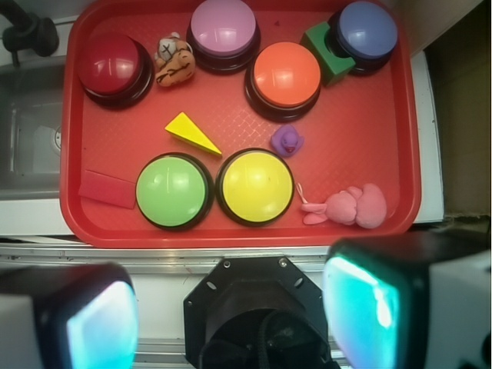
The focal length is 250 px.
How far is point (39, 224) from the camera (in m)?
0.282
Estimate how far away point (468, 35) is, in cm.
24.0
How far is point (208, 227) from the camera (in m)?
0.286
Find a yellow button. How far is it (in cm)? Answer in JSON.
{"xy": [255, 185], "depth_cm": 25.4}
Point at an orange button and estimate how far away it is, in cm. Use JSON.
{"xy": [286, 69], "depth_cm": 26.2}
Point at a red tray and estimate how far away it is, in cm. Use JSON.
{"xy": [369, 124], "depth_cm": 29.7}
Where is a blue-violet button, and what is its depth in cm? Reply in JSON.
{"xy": [363, 29], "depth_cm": 26.0}
